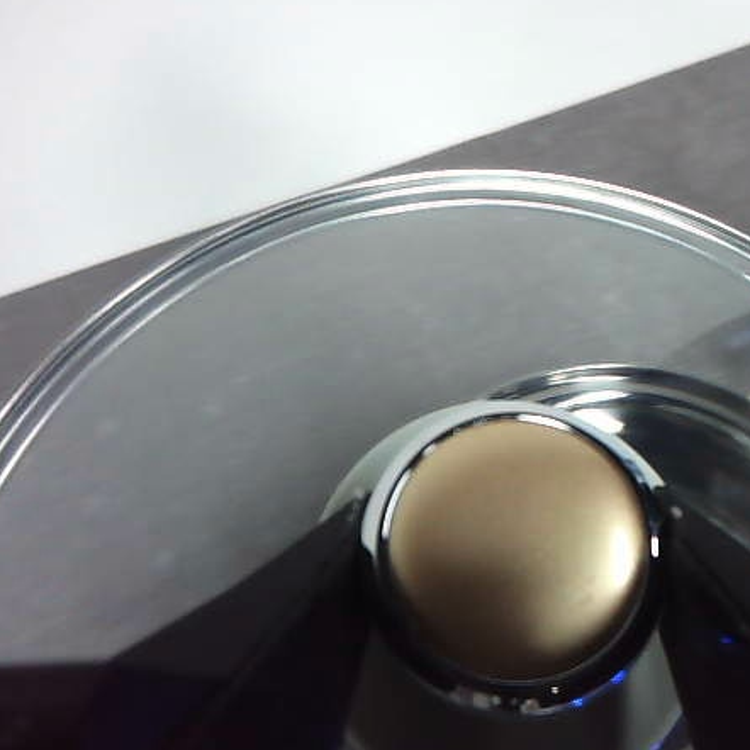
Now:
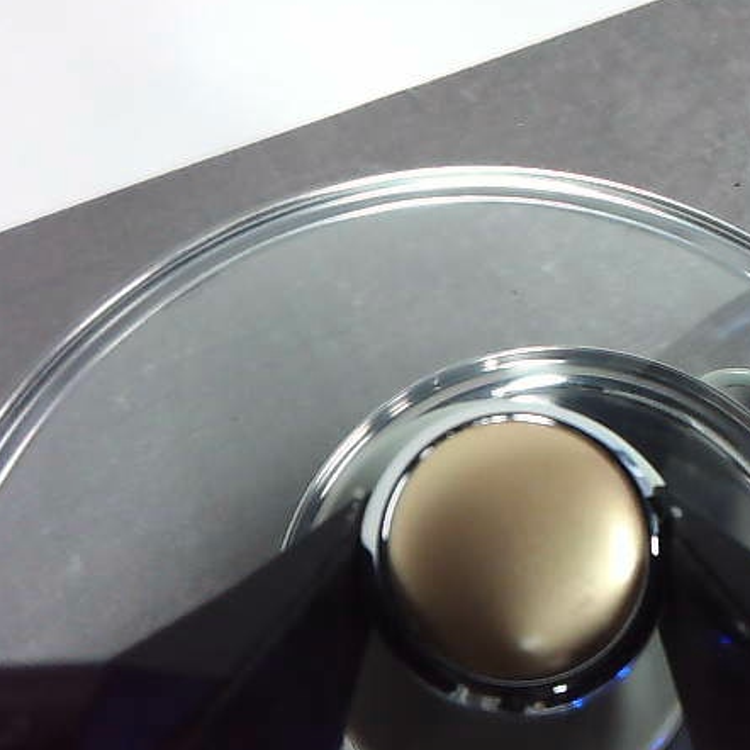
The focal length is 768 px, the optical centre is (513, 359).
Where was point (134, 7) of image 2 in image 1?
[250, 61]
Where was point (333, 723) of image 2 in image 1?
on the gripper
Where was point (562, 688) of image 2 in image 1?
moved
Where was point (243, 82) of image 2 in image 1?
[339, 127]
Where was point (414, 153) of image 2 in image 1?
hidden
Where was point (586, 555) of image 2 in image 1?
moved
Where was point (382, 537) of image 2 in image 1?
moved
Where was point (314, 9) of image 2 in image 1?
[405, 63]
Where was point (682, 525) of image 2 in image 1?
on the gripper
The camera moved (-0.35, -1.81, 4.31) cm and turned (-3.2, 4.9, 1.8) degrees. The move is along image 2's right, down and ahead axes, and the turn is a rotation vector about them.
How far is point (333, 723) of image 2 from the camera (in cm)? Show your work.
In image 1: it moves with the camera, so can't triangulate
Depth by eye ≈ 11.3 cm
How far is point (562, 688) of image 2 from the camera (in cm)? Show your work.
In image 1: it moved, so can't triangulate
Depth by eye ≈ 10.3 cm
